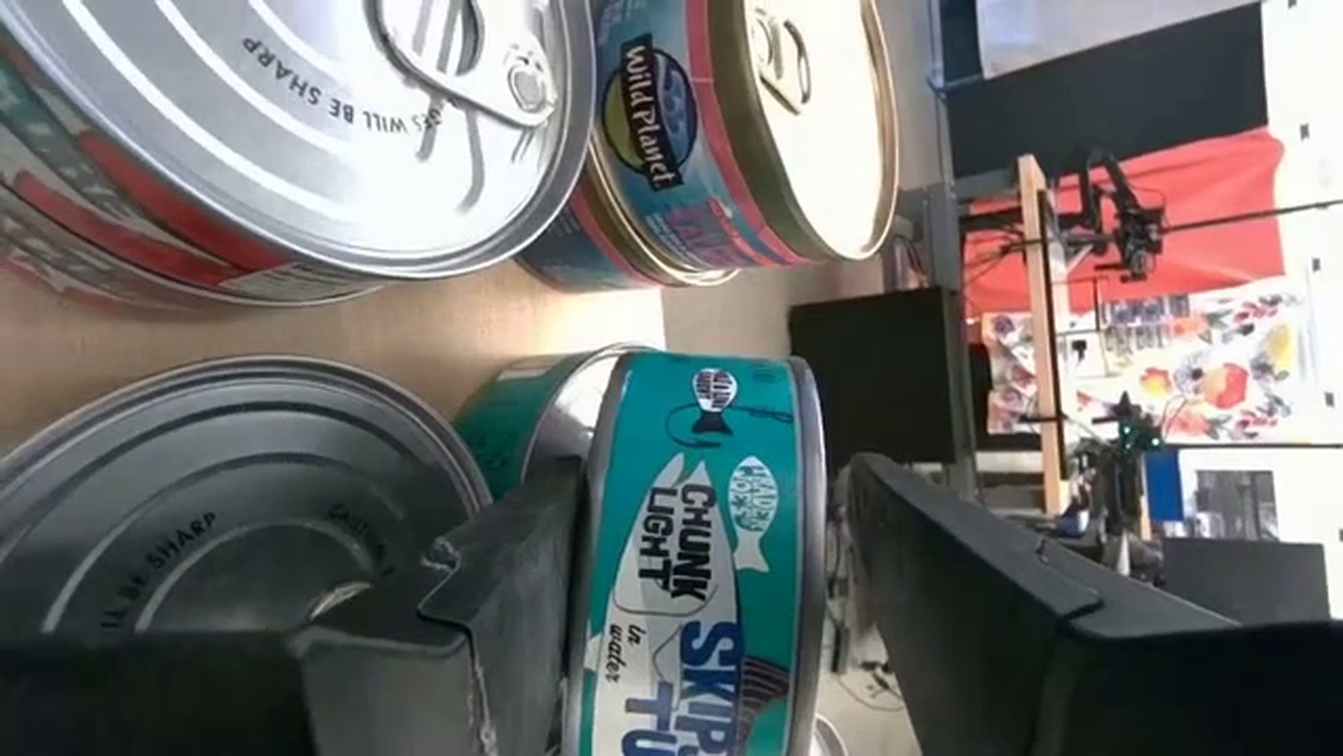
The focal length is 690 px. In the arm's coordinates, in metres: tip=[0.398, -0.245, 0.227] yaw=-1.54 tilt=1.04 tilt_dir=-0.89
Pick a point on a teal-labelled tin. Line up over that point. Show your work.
Teal-labelled tin: pixel (693, 610)
Going straight down, the gripper lands at: (515, 492)
Error right in the picture ≈ -0.017 m (measured in the arm's xy plane; from this camera angle, the point appears right of the landing spot)
Error up in the picture ≈ -0.016 m
Picture right, in the arm's axes = (cos(yaw), sin(yaw)) = (cos(-1.54), sin(-1.54)) = (0.031, -1.000)
Picture up, in the arm's axes = (-sin(yaw), cos(yaw)) = (1.000, 0.031)
Move = error right * picture right + error up * picture up = -0.017 * (0.031, -1.000) + (-0.016) * (1.000, 0.031) = (-0.017, 0.017) m
Target = tip + move = (0.398, -0.245) + (-0.017, 0.017) = (0.381, -0.228) m
Distance to move = sqrt((-0.017)^2 + 0.017^2) = 0.024 m
Lined up to begin with (within 0.02 m)? 0.024 >= 0.02, so no
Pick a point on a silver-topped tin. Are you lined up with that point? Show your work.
Silver-topped tin: pixel (210, 523)
Going straight down, the gripper lands at: (515, 492)
Error right in the picture ≈ -0.055 m
Error up in the picture ≈ -0.006 m
Picture right, in the arm's axes = (cos(yaw), sin(yaw)) = (cos(-1.54), sin(-1.54)) = (0.031, -1.000)
Picture up, in the arm's axes = (-sin(yaw), cos(yaw)) = (1.000, 0.031)
Move = error right * picture right + error up * picture up = -0.055 * (0.031, -1.000) + (-0.006) * (1.000, 0.031) = (-0.008, 0.055) m
Target = tip + move = (0.398, -0.245) + (-0.008, 0.055) = (0.390, -0.190) m
Distance to move = sqrt((-0.008)^2 + 0.055^2) = 0.056 m
Lined up (within 0.02 m)? 0.056 >= 0.02, so no
